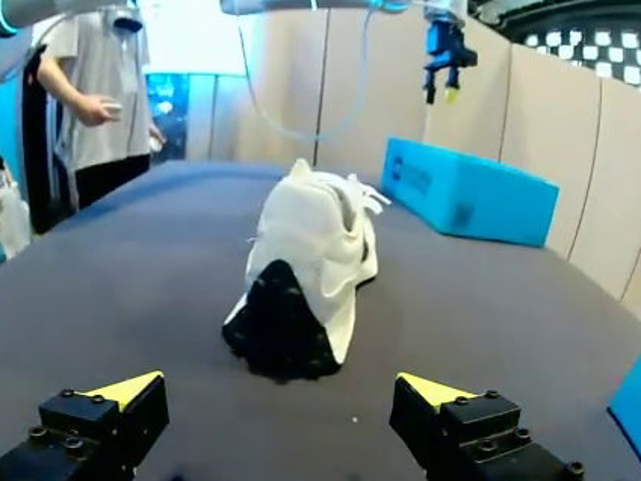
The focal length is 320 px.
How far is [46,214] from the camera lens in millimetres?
1856

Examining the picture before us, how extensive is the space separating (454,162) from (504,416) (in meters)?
0.506

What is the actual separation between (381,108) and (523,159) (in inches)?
46.87

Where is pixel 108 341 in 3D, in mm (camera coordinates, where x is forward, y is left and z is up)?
(191, 157, -74)

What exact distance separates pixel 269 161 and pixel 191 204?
1605mm

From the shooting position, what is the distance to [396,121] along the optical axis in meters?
1.875

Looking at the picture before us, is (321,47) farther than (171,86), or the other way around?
(171,86)

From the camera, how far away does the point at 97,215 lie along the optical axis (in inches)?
16.97

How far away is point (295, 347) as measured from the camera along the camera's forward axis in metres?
0.195

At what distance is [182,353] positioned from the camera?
19.9 centimetres

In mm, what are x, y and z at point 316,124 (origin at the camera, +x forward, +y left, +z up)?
(1949, 11, 740)

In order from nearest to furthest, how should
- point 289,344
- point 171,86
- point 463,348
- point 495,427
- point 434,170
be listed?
1. point 495,427
2. point 289,344
3. point 463,348
4. point 434,170
5. point 171,86

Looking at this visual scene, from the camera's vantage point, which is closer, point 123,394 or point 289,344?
point 123,394

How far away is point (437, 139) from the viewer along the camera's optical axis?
6.237ft

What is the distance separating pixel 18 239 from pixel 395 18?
2450 millimetres

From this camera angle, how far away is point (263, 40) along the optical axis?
1.770 meters

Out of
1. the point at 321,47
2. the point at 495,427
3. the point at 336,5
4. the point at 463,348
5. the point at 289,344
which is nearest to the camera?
the point at 495,427

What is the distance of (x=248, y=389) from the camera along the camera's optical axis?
18.1 centimetres

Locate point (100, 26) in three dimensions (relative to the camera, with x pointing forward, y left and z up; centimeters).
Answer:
(72.2, 72.3, 77.6)

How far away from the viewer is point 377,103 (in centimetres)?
185.6

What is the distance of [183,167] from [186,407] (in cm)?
84.0

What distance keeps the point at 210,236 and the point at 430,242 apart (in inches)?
13.13

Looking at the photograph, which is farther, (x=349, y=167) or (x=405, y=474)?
(x=349, y=167)
